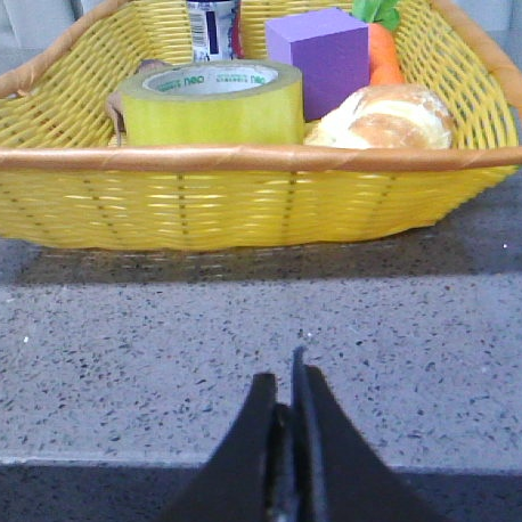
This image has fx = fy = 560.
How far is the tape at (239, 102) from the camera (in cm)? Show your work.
Actual size ≈ 10.2 cm
Opposite edges: (122, 103), (301, 100)
Apparent size = √((301 − 122)² + (103 − 100)²) = 179 px
Depth = focal length × actual size / apparent size = 560 × 10.2 / 179 = 31.9 cm
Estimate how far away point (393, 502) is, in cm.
6.9
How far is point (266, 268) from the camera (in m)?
0.268
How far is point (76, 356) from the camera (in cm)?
22.2
